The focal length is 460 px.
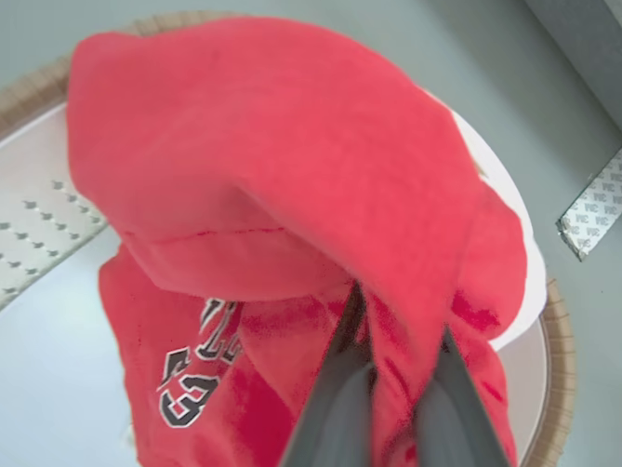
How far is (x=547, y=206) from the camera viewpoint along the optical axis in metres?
0.334

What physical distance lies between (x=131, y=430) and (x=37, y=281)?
0.295 feet

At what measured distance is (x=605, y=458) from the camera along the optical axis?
11.98 inches

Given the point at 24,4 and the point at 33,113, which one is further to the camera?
the point at 24,4

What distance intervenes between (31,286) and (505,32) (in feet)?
1.254

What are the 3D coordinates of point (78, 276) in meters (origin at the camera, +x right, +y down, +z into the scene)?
(-0.120, 0.023, 0.256)

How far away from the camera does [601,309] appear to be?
32.7 centimetres

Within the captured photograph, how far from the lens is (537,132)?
0.345m

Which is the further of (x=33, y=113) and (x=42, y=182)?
(x=42, y=182)

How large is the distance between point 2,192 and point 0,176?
0.033 ft

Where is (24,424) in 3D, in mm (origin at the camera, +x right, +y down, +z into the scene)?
(-139, 94, 237)

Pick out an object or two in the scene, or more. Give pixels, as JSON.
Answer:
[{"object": "bright red numbered jersey", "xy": [270, 142]}]

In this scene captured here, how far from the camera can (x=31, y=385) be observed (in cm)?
24.2

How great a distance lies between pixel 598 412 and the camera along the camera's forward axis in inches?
12.20

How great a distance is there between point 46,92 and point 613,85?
334 mm

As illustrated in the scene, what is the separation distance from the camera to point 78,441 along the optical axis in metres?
0.241

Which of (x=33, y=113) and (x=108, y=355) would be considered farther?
(x=108, y=355)

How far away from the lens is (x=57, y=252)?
0.813 feet
